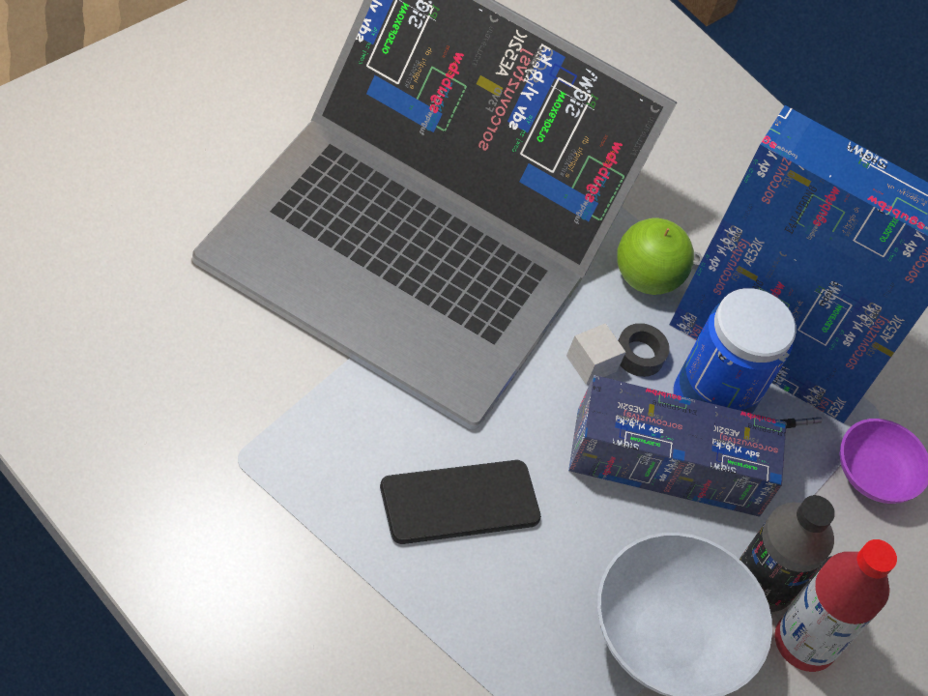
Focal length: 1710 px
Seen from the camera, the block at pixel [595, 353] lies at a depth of 1.66 m.
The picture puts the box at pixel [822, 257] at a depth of 1.56 m.
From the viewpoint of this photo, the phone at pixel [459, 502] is 1.57 m away.
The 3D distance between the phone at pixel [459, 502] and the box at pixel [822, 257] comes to 0.40 m.
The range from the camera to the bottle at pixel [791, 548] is 1.49 m.
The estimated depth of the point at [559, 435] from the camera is 1.64 m.
